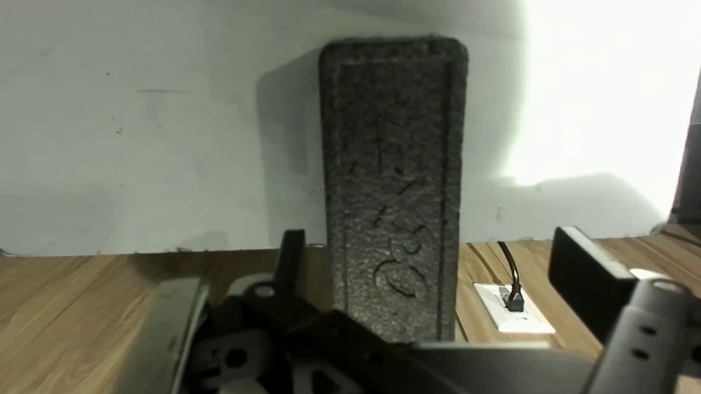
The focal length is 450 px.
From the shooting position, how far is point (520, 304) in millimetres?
741

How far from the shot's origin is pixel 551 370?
0.090 m

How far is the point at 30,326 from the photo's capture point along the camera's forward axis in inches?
25.46

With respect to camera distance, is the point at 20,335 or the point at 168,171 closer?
the point at 168,171

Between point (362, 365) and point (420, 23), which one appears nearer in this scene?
point (362, 365)

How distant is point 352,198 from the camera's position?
15.7cm

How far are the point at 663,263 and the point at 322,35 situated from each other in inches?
40.36

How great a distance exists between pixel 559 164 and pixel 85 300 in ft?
2.504

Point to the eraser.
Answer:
(393, 188)

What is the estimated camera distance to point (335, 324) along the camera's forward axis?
3.65 inches

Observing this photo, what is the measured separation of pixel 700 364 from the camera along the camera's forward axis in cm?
11.4

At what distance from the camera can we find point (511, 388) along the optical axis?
0.085m

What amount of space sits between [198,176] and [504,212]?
0.127 meters

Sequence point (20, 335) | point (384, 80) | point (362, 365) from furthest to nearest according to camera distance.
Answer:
point (20, 335)
point (384, 80)
point (362, 365)

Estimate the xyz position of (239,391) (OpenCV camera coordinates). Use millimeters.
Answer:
(-131, 231, 534)

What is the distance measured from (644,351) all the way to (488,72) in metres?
0.115

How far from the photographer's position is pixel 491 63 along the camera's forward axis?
171 mm

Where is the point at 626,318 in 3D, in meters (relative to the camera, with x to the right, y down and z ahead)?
(0.059, 0.026, 0.097)
